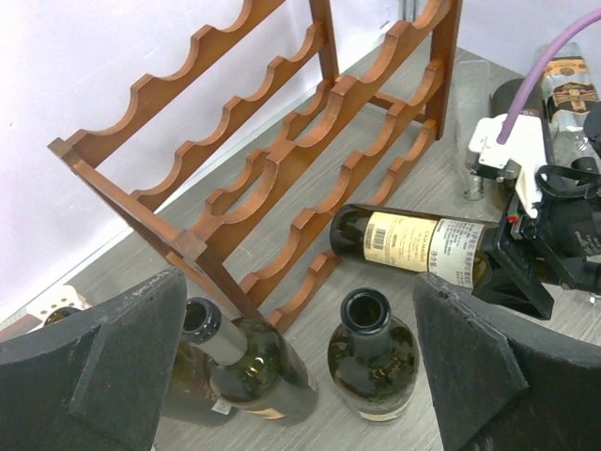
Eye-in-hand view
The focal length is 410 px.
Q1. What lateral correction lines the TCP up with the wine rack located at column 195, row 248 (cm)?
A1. To line the gripper up with the wine rack located at column 195, row 248, it needs to move 8.1 cm left.

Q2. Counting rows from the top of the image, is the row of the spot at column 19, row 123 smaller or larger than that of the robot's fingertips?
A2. The row number is smaller for the spot at column 19, row 123.

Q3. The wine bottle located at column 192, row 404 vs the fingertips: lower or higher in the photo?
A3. The wine bottle located at column 192, row 404 is lower in the photo.

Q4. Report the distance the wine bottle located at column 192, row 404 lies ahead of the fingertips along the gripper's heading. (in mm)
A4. The forward distance from the fingertips along the gripper's axis to the wine bottle located at column 192, row 404 is 38 mm.

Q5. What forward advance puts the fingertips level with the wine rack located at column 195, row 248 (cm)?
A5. Projected onto the approach axis, the distance from the fingertips to the wine rack located at column 195, row 248 comes to 10.6 cm.

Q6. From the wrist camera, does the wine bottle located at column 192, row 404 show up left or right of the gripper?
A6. To line up with the wine bottle located at column 192, row 404, the gripper must shift left.

